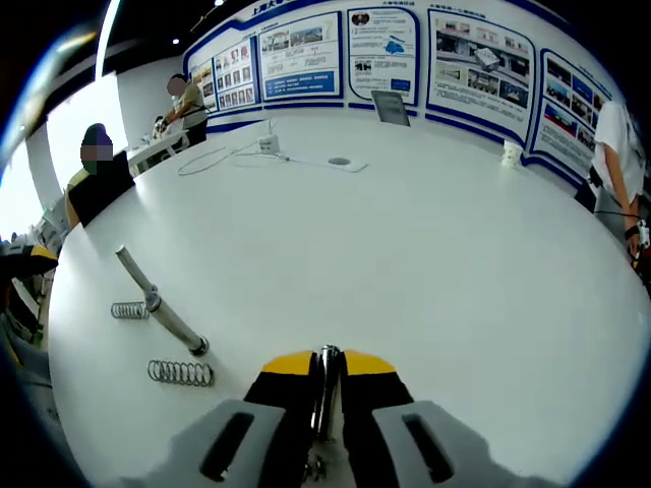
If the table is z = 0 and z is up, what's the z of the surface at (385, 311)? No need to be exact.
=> Its height is 0cm.
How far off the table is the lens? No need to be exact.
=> It's 13cm up.
